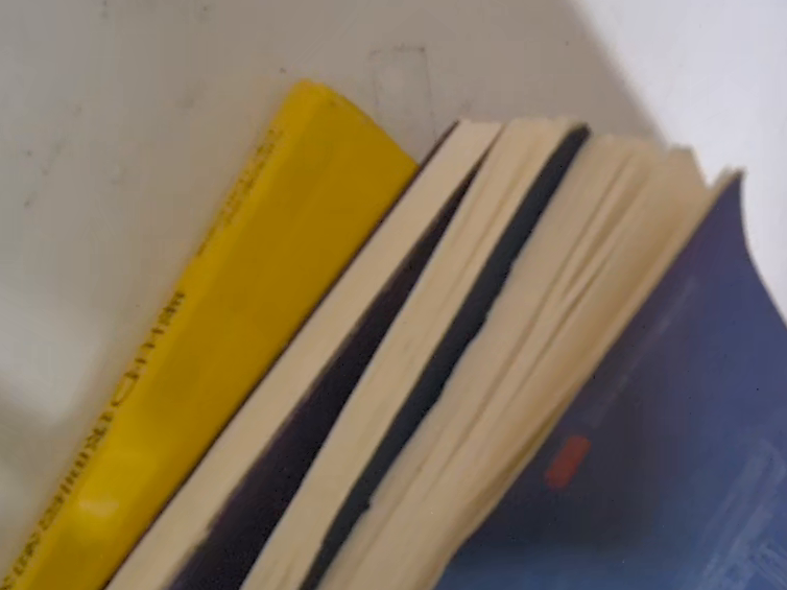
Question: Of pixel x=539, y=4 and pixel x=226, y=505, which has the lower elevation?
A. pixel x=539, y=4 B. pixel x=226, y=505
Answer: A. pixel x=539, y=4

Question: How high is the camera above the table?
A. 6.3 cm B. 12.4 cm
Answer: B. 12.4 cm

